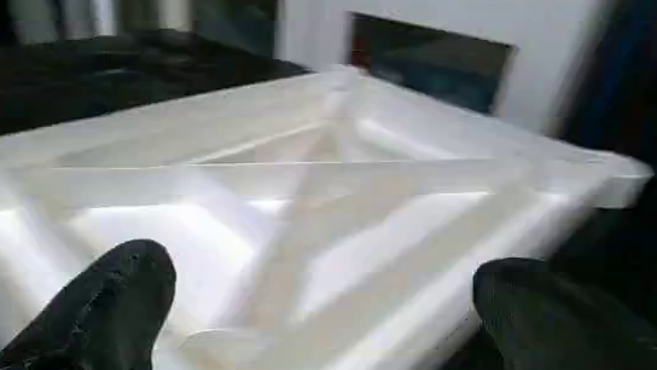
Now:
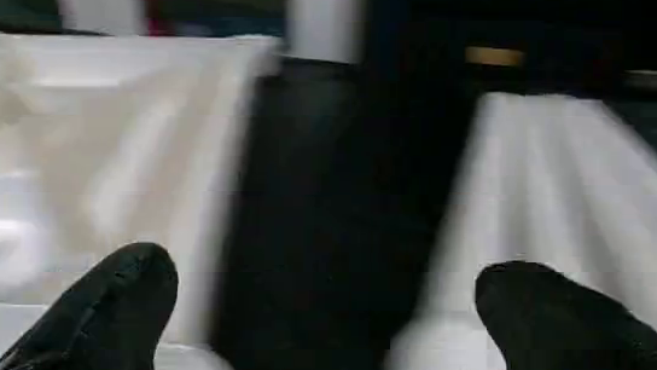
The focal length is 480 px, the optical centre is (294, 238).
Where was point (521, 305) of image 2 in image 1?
on the gripper
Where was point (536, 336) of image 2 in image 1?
on the gripper
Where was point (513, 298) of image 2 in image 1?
on the gripper
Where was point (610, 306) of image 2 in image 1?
on the gripper
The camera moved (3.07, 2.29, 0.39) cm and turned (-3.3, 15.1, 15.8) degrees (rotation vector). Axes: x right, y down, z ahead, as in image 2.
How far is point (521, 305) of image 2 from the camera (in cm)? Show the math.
Same point in image 1: it moves with the camera, so can't triangulate
Depth by eye ≈ 8.6 cm
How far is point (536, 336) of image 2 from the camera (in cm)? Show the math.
Same point in image 1: it moves with the camera, so can't triangulate
Depth by eye ≈ 8.1 cm
